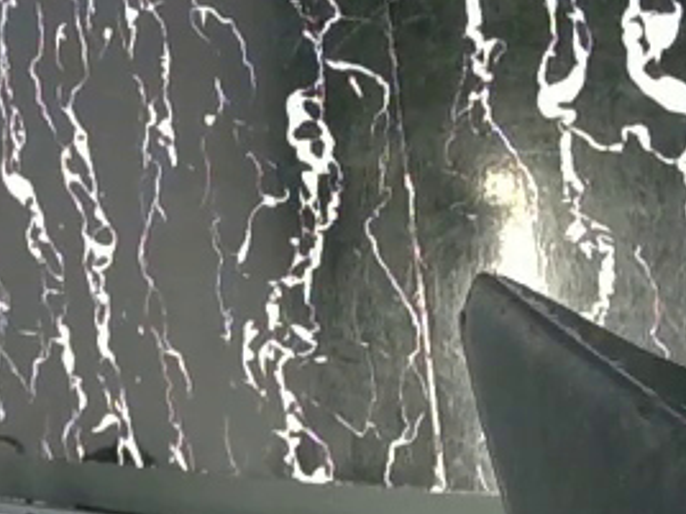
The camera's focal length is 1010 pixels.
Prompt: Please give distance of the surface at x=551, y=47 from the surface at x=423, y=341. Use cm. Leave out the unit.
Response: 15.0

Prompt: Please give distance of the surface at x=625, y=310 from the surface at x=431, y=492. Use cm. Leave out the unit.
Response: 13.3

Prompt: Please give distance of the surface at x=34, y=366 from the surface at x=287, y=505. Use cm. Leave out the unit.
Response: 19.5

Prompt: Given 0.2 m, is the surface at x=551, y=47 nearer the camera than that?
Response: nope

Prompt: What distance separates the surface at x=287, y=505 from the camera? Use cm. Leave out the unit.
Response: 55.1

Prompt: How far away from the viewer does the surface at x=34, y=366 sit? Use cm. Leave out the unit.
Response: 63.1

